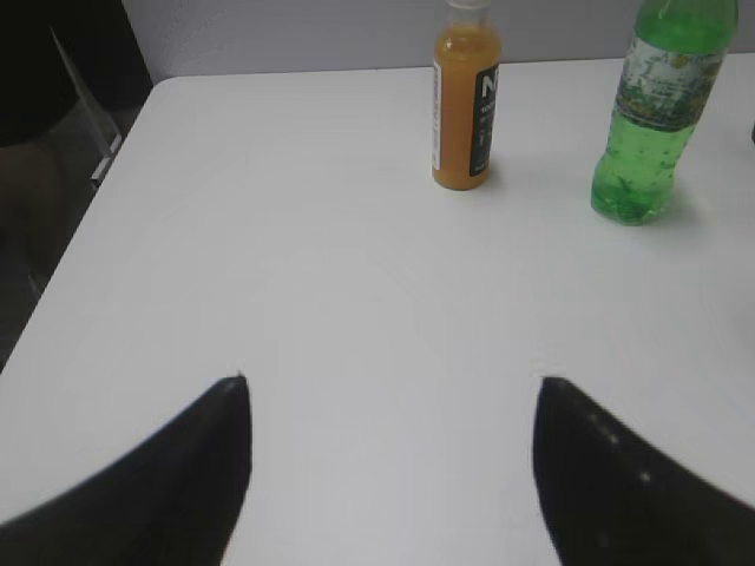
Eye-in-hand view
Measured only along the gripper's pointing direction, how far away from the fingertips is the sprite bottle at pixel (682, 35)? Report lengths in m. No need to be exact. roughly 0.27 m
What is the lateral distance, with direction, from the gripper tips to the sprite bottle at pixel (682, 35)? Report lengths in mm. 174 mm right
